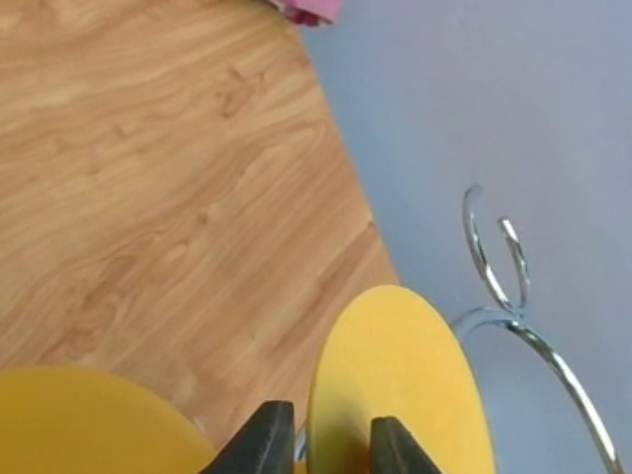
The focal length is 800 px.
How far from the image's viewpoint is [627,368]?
2.707 feet

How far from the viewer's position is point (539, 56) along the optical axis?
74.0 cm

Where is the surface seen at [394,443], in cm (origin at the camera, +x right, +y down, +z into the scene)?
(1.2, 3.1, 11.5)

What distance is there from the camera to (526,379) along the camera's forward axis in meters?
0.880

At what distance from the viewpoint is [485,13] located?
2.438ft

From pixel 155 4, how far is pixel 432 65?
1.045ft

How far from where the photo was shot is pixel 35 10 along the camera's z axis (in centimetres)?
44.4

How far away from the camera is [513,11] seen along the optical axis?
733 millimetres

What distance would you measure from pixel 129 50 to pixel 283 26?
230 mm

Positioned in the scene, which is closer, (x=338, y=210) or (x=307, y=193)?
(x=307, y=193)

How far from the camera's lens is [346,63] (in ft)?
2.641

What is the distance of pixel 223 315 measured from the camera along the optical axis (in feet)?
1.723

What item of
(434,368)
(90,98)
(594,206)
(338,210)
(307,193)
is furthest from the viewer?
(594,206)

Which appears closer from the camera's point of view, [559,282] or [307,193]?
[307,193]

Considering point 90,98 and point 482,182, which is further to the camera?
point 482,182

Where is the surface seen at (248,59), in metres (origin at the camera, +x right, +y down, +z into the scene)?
(-0.052, -0.137, 0.641)

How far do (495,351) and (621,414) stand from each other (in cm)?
15.3

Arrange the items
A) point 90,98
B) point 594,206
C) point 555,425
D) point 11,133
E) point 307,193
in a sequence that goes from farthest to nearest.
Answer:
point 555,425 → point 594,206 → point 307,193 → point 90,98 → point 11,133

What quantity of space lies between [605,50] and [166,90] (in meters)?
0.407

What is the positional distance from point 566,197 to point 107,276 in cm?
49.9

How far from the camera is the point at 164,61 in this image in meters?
0.537

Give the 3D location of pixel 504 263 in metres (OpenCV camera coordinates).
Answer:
(0.197, 0.029, 0.828)

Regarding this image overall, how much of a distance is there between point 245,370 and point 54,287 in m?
0.167
